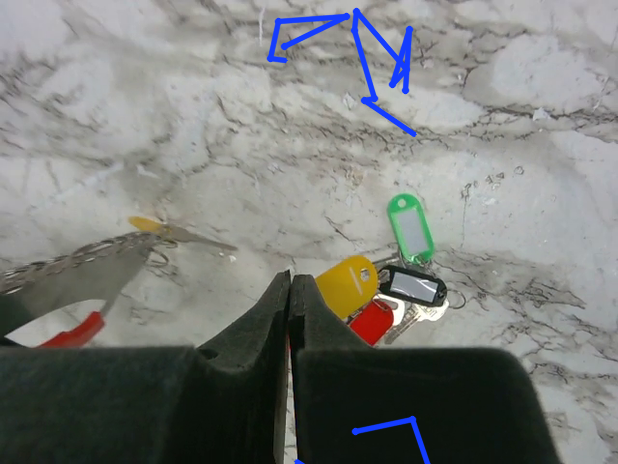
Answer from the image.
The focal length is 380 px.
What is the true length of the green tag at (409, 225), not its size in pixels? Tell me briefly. Best guess, 0.050 meters.
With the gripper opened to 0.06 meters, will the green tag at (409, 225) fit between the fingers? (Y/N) Y.
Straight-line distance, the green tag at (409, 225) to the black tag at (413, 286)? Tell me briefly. Straight line: 0.042 meters.
